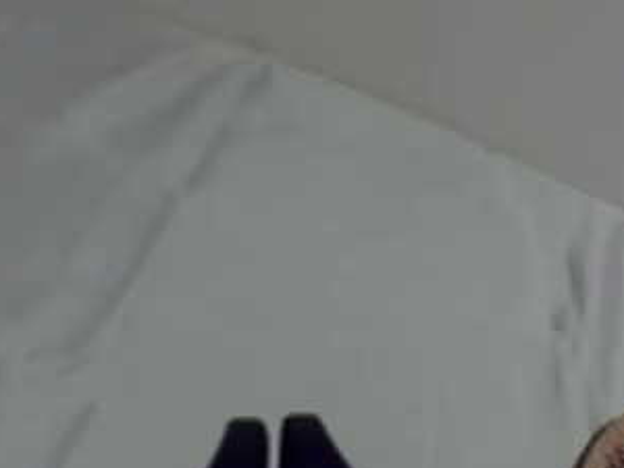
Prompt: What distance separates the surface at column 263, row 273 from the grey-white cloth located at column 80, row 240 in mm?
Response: Around 104mm, point to point.

